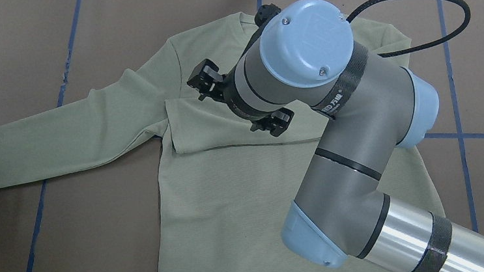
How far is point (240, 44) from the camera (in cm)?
97.1
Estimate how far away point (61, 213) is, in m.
0.833
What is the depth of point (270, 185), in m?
0.858
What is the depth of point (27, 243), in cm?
81.8
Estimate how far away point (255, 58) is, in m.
0.459
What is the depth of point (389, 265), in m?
0.473
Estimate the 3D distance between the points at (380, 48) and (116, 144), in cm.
57.8
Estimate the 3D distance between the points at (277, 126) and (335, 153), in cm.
19.3
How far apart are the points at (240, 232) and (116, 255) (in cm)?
22.4
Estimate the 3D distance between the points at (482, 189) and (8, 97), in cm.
95.6
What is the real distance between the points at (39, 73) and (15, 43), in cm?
10.4
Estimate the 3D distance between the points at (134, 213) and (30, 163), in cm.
22.8
